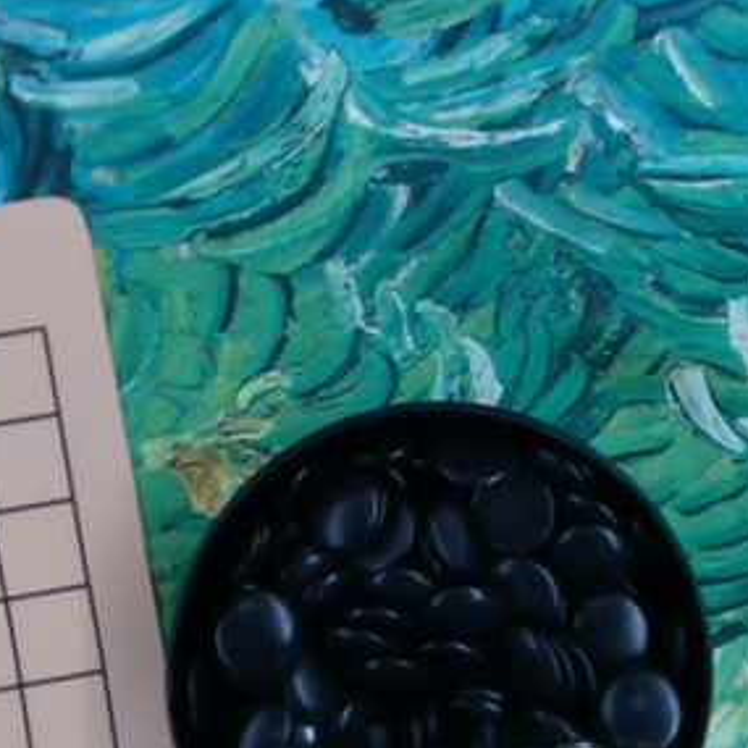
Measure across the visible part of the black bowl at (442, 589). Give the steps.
Physical size ≈ 12.3 cm
Opposite edges: (182, 602), (694, 589)
Apparent size = sqrt((694 - 182)^2 + (602 - 589)^2) = 512 px
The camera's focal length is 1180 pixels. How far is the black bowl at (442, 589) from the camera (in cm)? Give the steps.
Depth = focal length * physical size / apparent size = 1180 * 12.3 / 512 = 28.3 cm
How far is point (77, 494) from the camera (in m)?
0.329
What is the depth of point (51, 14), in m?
0.327
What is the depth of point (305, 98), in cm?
32.8
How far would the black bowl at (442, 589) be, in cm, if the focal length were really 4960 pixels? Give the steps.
Depth = focal length * physical size / apparent size = 4960 * 12.3 / 512 = 119.2 cm
